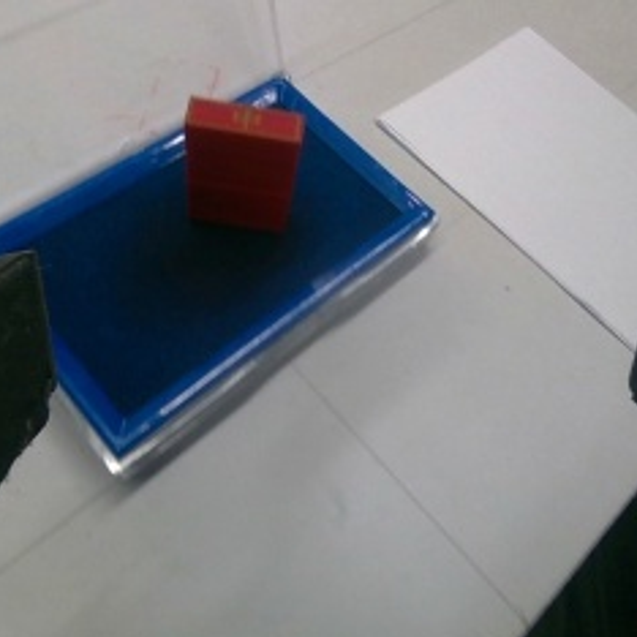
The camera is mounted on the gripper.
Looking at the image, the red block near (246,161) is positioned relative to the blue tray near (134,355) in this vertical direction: up.
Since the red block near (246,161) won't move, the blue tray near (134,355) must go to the right in the image to meet it.
